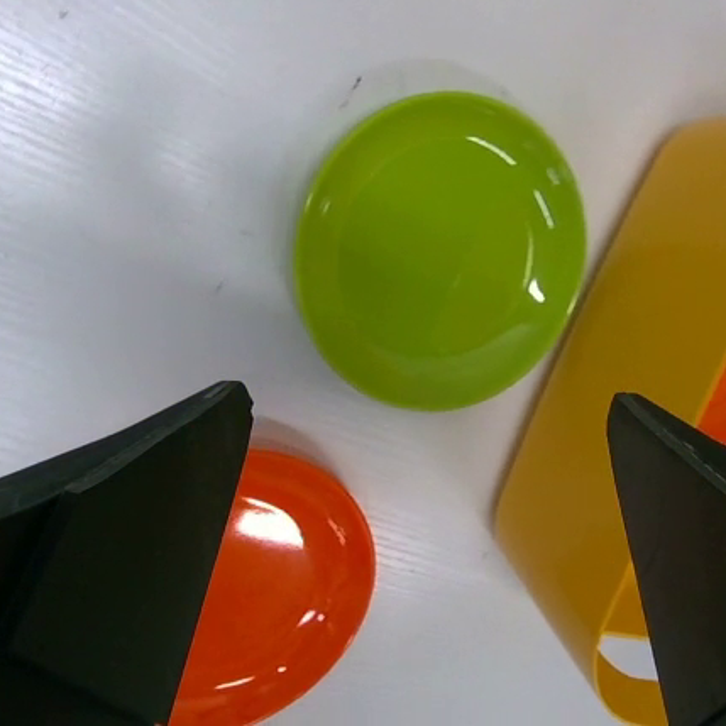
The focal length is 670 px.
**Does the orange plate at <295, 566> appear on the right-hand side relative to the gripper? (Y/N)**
N

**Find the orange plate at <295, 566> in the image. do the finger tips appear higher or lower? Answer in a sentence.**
In the image, the finger tips appear higher than the orange plate at <295, 566>.

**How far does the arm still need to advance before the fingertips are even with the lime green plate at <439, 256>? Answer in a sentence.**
The gripper's remaining advance to be level with the lime green plate at <439, 256> is 6 in.

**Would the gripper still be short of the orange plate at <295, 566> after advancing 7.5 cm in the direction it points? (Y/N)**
N

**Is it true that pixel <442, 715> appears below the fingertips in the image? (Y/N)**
Y.

